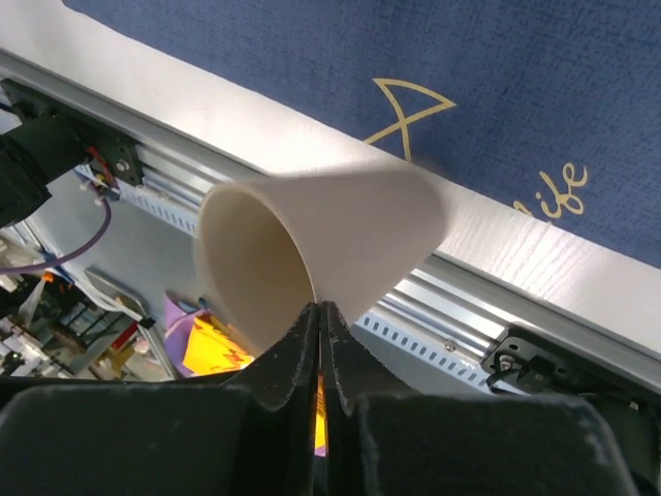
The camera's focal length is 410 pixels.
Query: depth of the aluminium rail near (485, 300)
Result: 32.7cm
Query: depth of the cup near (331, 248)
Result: 16.3cm
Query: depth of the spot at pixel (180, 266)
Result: 58.8cm
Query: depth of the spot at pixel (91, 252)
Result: 76.1cm
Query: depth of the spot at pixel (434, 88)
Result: 22.7cm
